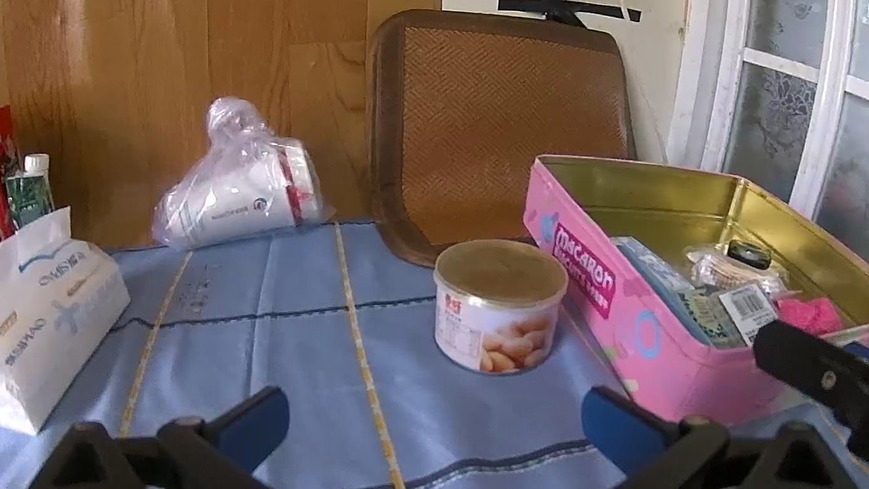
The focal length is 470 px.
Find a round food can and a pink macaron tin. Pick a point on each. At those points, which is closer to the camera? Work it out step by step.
Round food can: at (497, 305), depth ≈ 27.2 cm
Pink macaron tin: at (671, 353), depth ≈ 23.8 cm
Depths: 23.8 < 27.2
Answer: pink macaron tin
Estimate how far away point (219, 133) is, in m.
0.407
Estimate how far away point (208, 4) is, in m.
0.397
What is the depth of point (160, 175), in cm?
47.3
